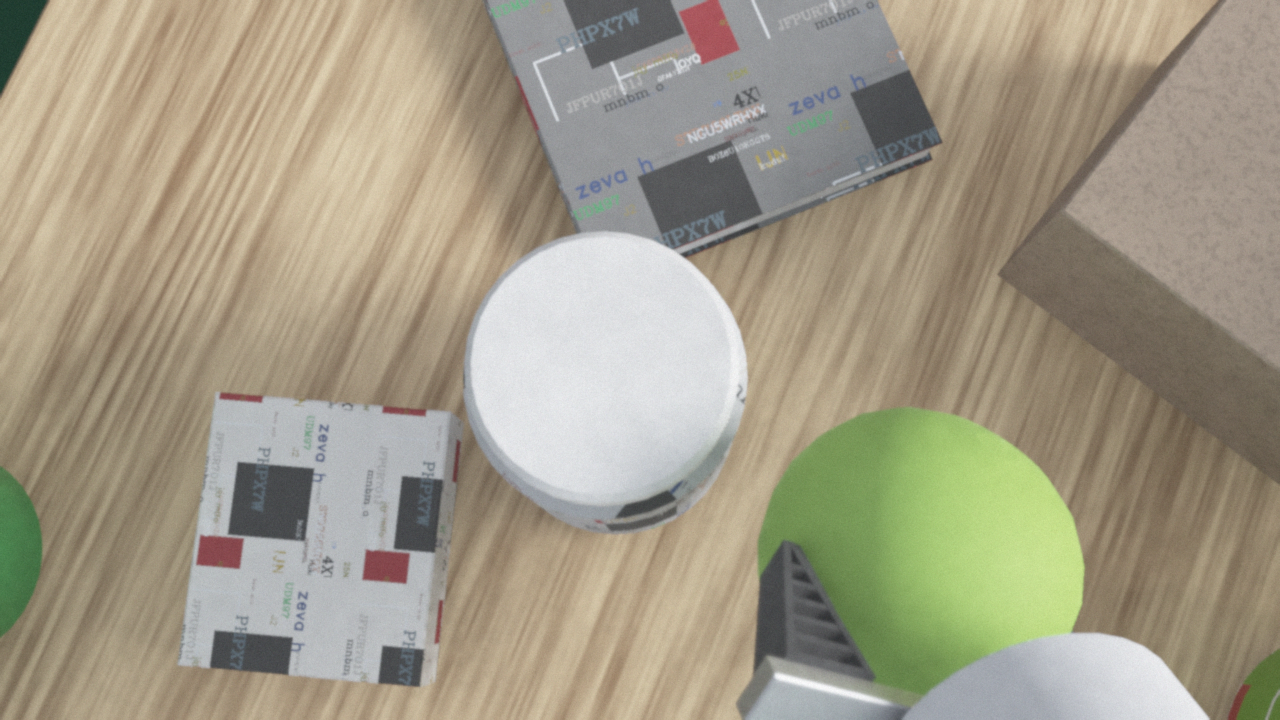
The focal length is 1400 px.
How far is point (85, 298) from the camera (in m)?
0.469
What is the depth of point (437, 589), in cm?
43.3
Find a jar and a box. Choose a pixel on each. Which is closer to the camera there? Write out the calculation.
Jar: at (605, 381), depth ≈ 34.9 cm
Box: at (323, 540), depth ≈ 42.4 cm
Compare the depths: 34.9 < 42.4
Closer: jar
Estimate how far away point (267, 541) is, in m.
0.424
